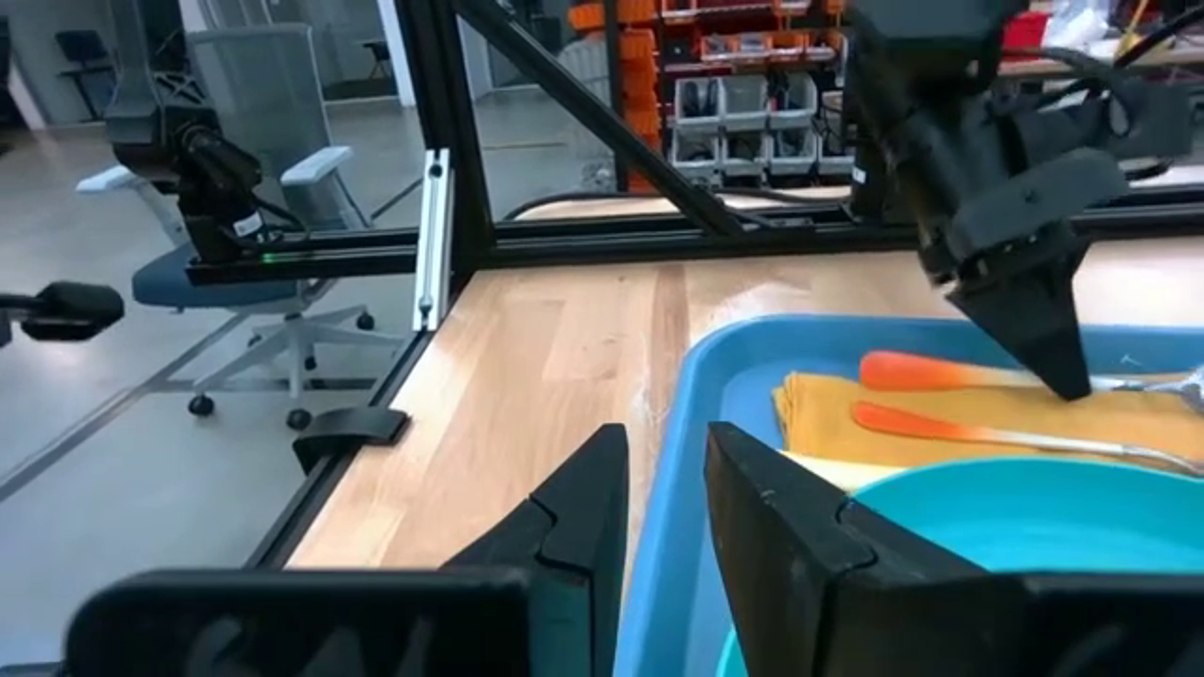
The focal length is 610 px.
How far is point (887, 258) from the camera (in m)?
0.493
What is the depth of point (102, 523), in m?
1.483
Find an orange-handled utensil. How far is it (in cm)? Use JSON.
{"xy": [885, 420], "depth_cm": 29.7}
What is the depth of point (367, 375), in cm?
198.6
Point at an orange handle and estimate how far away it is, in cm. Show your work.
Position in the image: (892, 369)
Endpoints: (860, 371), (1007, 371)
Size in pixels = 1007 - 860 = 147 px
True size: about 7.3 cm
Distance = focal length * true size / size in pixels = 610 * 7.3 / 147 = 30.3 cm
